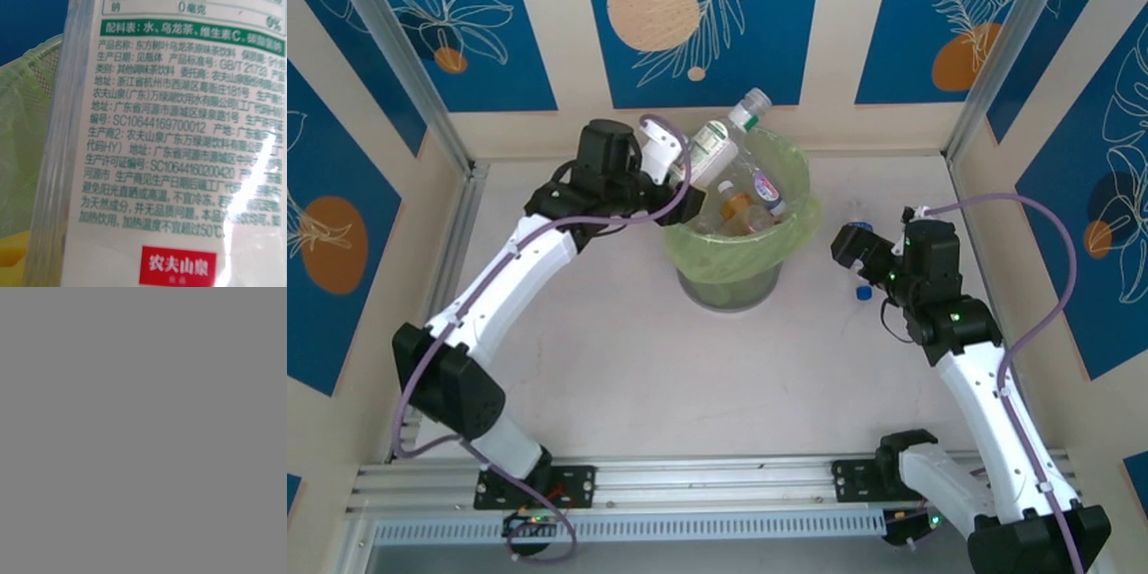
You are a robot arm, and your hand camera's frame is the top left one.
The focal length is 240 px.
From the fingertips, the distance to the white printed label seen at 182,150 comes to 54 mm.
